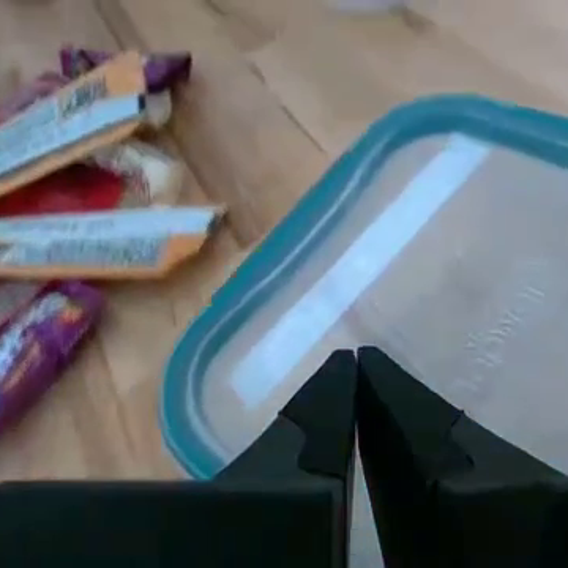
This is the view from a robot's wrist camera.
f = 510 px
Moving straight along its axis, the tool tip reaches the level of the purple packet @ <16, 368> after 0.08 metres.
Measured left/right from the fingertips, the purple packet @ <16, 368> sits 0.12 metres left.
